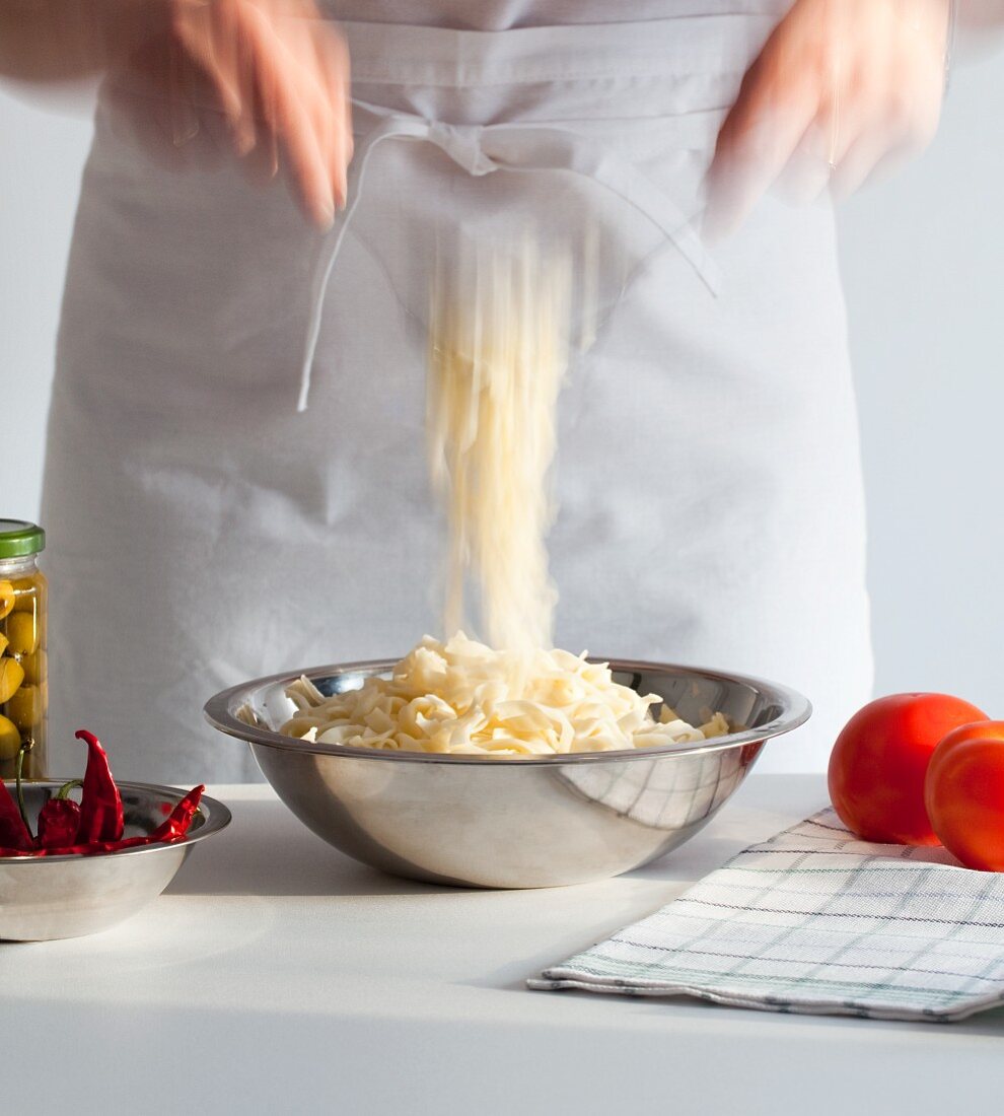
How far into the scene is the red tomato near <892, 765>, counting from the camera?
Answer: 1.20 m or so.
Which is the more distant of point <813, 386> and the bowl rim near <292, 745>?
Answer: Point <813, 386>, it's more distant.
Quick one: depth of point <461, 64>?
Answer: Its depth is about 1.46 m.
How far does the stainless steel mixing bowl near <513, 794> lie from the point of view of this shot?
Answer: It's about 1.09 m away.
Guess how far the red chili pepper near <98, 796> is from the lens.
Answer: The camera is 1.11 m from the red chili pepper near <98, 796>.
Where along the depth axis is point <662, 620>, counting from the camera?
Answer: Looks like 1.56 m.
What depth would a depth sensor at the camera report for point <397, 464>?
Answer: Point <397, 464> sits about 1.53 m away.
